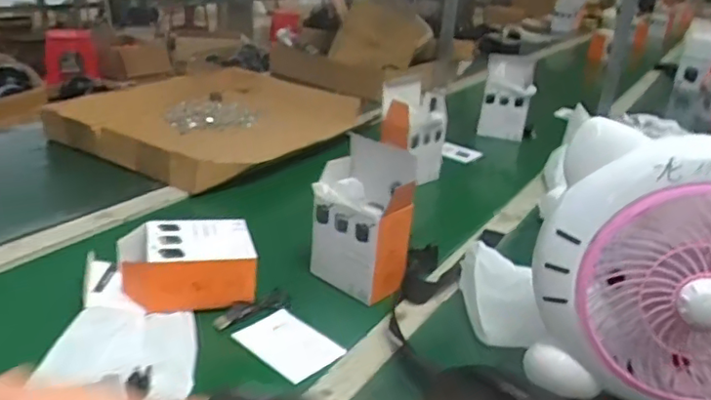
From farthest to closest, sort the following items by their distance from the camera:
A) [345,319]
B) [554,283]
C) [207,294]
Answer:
[345,319], [207,294], [554,283]

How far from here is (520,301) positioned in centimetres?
66.4

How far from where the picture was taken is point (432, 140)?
1069 mm

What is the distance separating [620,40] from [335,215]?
1.50 m

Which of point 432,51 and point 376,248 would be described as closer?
point 376,248

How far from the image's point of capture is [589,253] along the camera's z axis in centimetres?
50.7

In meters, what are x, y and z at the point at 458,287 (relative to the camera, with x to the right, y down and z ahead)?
(0.127, 0.108, 0.733)

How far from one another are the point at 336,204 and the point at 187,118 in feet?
2.26

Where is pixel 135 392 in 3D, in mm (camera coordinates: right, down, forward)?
(-195, 171, 526)

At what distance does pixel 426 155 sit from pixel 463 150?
0.842ft

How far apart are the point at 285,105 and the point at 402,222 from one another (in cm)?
81.7

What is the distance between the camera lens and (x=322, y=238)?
718mm

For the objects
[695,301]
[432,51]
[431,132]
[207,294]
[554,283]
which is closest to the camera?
[695,301]

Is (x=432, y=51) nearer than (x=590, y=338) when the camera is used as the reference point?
No

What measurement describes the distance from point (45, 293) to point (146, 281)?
0.500ft

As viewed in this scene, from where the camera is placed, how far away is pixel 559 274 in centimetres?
52.8

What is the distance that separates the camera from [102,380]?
499 mm

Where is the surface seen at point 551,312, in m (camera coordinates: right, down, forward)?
(0.180, 0.104, 0.547)

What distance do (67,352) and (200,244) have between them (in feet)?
0.58

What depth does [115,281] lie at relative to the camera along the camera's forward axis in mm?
662

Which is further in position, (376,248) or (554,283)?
(376,248)

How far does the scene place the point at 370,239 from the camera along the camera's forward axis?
669 millimetres

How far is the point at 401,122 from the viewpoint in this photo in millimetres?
1019
